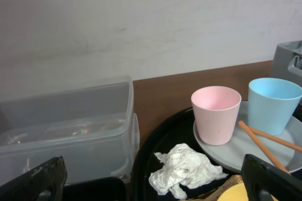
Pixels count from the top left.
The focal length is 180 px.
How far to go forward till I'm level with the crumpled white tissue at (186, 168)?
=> It's 10.6 cm.
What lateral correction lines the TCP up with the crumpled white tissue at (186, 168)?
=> Close to 4.1 cm right.
